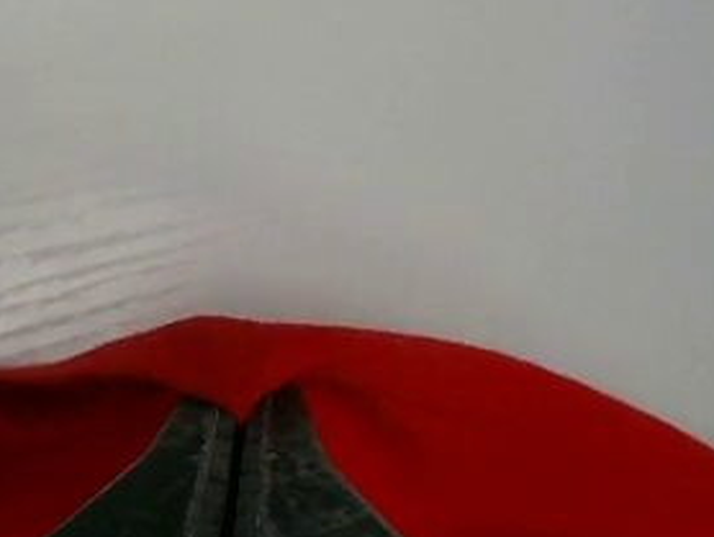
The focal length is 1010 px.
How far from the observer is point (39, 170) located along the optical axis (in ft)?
0.65

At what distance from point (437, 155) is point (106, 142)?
0.338ft

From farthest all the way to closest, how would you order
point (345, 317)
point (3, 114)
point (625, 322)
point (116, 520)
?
point (625, 322) > point (345, 317) > point (3, 114) > point (116, 520)

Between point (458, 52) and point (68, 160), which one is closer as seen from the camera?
point (68, 160)

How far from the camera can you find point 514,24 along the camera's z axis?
311 mm

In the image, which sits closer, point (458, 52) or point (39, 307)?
point (39, 307)

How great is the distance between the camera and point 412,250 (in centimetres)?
26.9

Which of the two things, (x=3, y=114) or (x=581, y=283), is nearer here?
(x=3, y=114)

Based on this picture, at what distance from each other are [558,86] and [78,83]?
0.17 m

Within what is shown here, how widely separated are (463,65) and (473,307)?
6.9 centimetres

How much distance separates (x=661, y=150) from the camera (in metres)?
0.36

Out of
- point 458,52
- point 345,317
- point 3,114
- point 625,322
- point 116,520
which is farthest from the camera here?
point 625,322

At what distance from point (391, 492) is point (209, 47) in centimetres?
10.9

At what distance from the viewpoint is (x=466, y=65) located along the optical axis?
0.29 meters

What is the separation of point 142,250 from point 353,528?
13.6cm

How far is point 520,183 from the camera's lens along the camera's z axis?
0.994 ft

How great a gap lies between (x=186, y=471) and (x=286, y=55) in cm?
16.3

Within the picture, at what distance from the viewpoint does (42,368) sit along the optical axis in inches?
7.37

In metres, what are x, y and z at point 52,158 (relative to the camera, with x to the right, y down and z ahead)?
(-0.062, -0.022, 0.201)

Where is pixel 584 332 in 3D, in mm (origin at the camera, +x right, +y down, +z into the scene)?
(70, 20, 317)

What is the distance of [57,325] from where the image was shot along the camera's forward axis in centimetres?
19.7

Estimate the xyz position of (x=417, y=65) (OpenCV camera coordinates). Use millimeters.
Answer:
(16, -56, 278)

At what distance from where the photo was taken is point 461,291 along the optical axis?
28.0 centimetres
